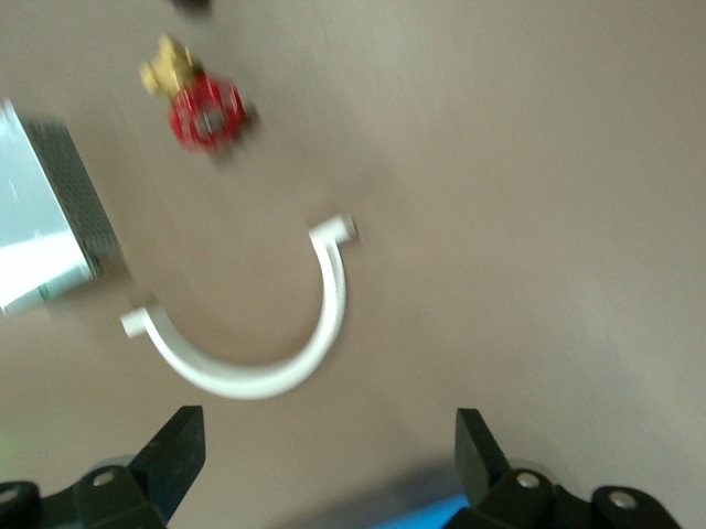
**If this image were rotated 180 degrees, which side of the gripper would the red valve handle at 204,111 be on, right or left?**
Right.

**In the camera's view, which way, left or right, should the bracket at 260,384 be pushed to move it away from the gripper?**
Left.

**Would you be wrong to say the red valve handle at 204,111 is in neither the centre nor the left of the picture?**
Yes.

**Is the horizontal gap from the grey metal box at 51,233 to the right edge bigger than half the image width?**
Yes.

